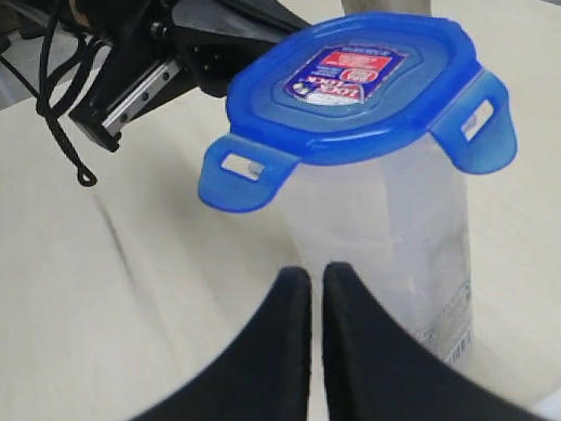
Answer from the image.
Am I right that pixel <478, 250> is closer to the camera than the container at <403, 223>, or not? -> no
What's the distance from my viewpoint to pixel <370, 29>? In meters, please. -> 0.205 meters
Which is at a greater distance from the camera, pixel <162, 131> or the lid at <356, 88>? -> pixel <162, 131>
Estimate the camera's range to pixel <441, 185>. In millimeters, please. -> 182 millimeters
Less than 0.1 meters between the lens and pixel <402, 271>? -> no
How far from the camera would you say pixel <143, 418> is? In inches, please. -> 2.5 inches
